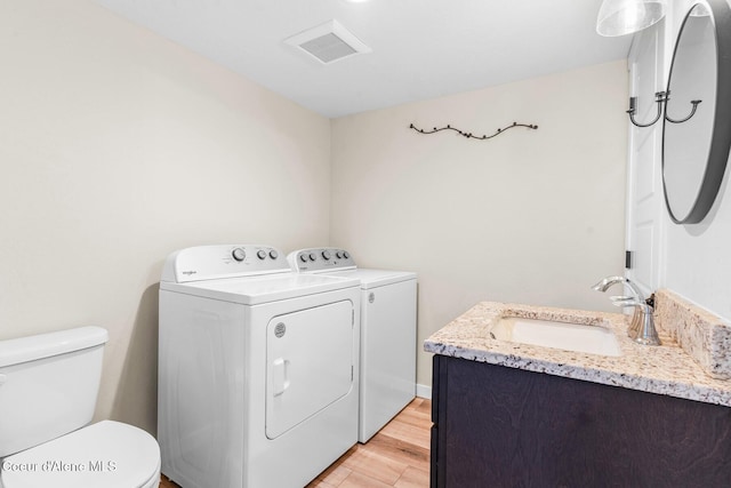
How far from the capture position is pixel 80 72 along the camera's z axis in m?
1.54

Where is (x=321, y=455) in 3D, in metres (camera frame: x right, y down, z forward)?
(-0.22, 1.06, 1.75)

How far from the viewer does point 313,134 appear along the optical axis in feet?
9.44

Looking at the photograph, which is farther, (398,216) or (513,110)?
(398,216)

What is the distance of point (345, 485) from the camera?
67.2 inches

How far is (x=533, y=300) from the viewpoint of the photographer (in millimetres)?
2223

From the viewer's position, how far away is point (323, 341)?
1.72 m

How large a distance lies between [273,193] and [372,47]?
1.16 meters

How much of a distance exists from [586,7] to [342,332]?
6.18 ft

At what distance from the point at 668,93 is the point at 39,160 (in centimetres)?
232

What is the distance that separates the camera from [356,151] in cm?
292

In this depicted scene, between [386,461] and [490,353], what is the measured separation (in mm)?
1338

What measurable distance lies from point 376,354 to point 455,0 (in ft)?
6.07

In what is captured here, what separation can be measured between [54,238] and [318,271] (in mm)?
1358

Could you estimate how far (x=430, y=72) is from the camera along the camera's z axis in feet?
7.11

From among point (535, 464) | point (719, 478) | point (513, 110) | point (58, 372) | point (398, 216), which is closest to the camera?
point (719, 478)

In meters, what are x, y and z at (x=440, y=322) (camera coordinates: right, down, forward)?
(0.54, 0.57, 2.54)

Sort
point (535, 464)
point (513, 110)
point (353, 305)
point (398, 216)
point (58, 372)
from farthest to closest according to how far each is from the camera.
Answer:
point (398, 216)
point (513, 110)
point (353, 305)
point (58, 372)
point (535, 464)

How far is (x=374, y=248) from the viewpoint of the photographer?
9.28 ft

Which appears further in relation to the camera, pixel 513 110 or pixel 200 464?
pixel 513 110

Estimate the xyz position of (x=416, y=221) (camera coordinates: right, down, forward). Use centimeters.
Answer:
(38, -17, 263)

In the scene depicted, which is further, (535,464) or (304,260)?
(304,260)

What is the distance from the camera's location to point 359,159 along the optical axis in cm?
290
